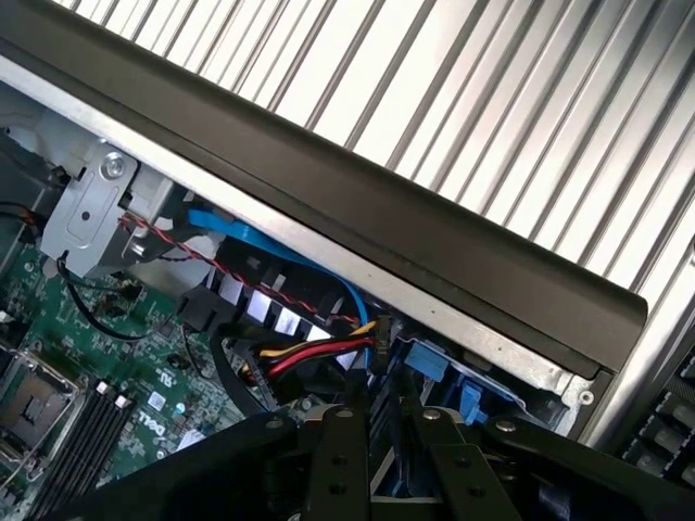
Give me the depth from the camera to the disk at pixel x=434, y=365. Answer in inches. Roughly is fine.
7 in
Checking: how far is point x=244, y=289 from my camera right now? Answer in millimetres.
257 mm
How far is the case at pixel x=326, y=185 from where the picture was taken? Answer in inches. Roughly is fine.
7 in
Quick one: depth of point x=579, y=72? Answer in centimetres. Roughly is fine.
33 cm
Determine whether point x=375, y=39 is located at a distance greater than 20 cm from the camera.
Yes
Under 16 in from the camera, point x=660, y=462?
Yes
